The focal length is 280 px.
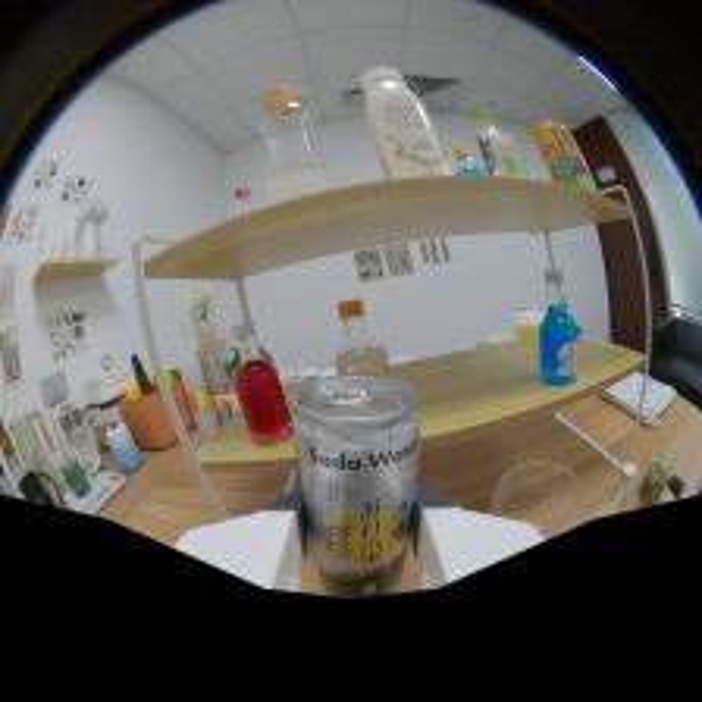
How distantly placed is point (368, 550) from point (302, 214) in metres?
0.182

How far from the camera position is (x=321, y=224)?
185 millimetres

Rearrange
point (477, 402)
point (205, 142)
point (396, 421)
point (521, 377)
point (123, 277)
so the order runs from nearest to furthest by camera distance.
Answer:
point (396, 421), point (477, 402), point (521, 377), point (123, 277), point (205, 142)

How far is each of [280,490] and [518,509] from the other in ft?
1.122

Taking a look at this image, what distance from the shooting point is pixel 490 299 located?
6.308 feet

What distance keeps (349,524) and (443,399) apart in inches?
6.47

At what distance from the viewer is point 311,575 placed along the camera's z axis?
0.702ft

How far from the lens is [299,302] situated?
78.42 inches

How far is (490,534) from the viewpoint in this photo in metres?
0.062

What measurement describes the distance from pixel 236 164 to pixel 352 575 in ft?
8.458

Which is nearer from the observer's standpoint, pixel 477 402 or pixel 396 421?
pixel 396 421

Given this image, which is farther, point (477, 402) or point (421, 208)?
point (477, 402)

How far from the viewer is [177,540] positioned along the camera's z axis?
254 mm

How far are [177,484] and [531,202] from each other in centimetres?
66.4

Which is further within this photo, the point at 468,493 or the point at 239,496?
the point at 239,496

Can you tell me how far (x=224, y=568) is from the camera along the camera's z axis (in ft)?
0.159

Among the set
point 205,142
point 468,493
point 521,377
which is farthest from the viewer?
point 205,142

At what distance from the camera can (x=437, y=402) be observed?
22.5cm

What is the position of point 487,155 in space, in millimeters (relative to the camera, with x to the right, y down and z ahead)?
(113, -165, 159)

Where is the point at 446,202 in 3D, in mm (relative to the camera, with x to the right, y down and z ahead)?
(70, -111, 171)

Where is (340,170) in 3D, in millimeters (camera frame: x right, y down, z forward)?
(-86, -1401, 1766)

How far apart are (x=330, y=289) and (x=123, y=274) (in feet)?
4.658

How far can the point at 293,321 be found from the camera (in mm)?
2025
